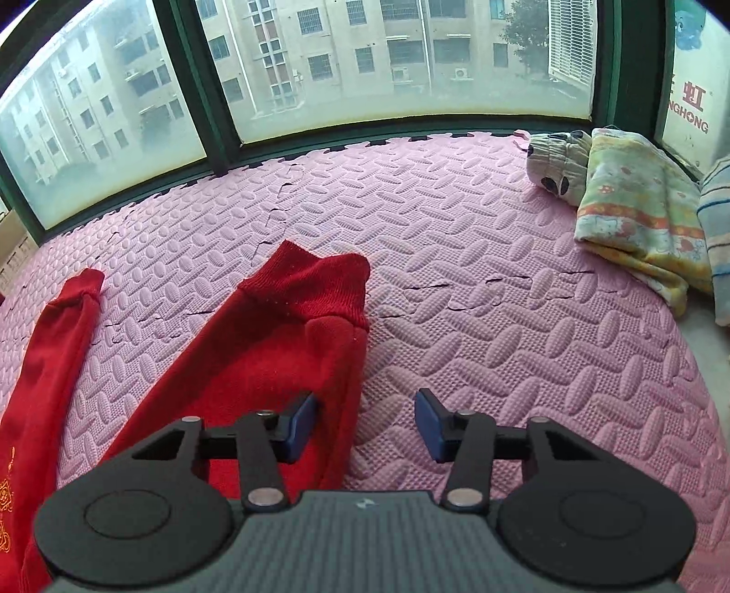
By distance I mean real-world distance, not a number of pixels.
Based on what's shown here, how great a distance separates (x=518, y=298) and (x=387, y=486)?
139mm

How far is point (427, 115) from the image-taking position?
0.42m

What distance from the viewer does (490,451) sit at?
73 millimetres

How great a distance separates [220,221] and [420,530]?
359 millimetres

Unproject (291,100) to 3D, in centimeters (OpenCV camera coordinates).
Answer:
(-10.4, -30.7, 40.5)

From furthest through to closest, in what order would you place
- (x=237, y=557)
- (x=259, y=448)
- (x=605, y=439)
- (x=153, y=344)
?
(x=153, y=344), (x=605, y=439), (x=259, y=448), (x=237, y=557)

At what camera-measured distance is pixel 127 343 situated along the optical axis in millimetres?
238

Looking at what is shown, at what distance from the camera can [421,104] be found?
41.0 cm

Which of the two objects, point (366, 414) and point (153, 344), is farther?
point (153, 344)

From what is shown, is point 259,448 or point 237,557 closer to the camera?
point 237,557

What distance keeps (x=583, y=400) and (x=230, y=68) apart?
1.766 feet

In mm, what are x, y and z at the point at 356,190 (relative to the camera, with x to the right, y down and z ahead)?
(-7, -124, 320)

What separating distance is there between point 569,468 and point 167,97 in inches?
23.69

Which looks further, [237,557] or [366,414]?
[366,414]

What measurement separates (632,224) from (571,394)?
0.15 m

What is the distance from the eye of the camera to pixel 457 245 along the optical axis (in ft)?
0.80

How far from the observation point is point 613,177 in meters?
0.20

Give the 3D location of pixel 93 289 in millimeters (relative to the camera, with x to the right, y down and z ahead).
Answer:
(-284, -28, 272)

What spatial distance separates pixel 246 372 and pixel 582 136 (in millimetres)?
348

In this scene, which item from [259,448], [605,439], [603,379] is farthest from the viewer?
[603,379]

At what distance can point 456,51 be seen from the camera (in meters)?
0.34

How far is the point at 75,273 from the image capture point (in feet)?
1.15

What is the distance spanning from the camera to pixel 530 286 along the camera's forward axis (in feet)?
0.68
